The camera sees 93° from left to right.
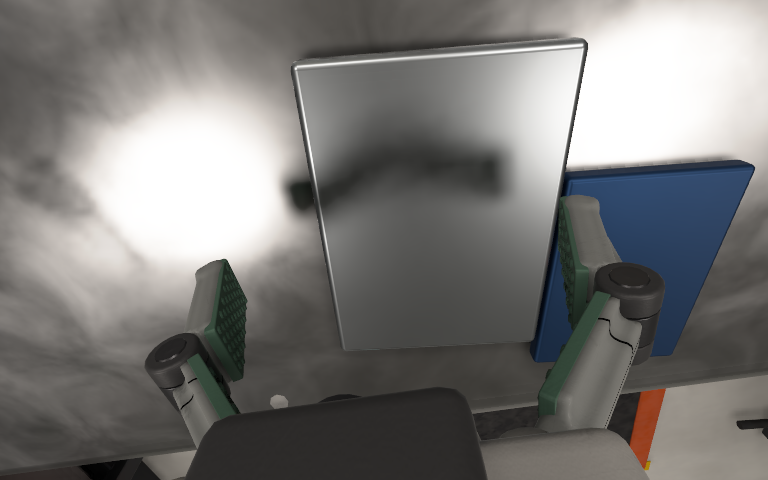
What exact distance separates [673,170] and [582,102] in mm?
57

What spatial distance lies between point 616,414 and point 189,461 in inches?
80.36

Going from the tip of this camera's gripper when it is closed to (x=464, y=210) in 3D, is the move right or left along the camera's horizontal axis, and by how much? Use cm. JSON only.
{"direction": "right", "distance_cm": 3.8}

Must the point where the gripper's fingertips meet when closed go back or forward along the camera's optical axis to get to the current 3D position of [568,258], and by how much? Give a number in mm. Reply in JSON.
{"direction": "back", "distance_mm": 42}

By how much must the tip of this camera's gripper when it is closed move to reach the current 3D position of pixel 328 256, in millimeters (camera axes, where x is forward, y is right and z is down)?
(40, -33, 4)

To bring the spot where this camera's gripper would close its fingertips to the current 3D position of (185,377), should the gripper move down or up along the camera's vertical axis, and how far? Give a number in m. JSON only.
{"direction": "down", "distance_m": 0.033}

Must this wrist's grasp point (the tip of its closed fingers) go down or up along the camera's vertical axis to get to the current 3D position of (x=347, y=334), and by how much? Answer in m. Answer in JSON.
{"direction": "down", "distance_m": 0.053}

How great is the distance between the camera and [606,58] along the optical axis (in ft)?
0.530

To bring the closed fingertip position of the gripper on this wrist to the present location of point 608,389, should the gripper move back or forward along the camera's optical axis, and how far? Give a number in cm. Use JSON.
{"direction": "back", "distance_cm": 7.8}

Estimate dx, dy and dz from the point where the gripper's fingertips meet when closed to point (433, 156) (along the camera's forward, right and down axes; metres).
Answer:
(0.012, 0.020, -0.044)

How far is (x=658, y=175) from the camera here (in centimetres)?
17.7

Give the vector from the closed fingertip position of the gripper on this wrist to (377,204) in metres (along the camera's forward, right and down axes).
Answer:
(0.024, -0.006, -0.023)

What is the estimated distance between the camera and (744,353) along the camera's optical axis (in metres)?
0.254

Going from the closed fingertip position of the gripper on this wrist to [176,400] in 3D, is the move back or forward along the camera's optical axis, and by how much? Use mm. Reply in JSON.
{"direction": "back", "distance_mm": 54}

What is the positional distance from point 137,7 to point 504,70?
15.4 centimetres

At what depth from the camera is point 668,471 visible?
188.5 centimetres

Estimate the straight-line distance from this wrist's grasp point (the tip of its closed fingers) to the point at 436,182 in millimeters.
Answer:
44

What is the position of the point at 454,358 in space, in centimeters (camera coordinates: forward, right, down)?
(25.6, 4.9, 8.3)

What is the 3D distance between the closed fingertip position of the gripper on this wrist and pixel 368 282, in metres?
0.053

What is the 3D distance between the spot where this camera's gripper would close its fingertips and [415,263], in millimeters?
45
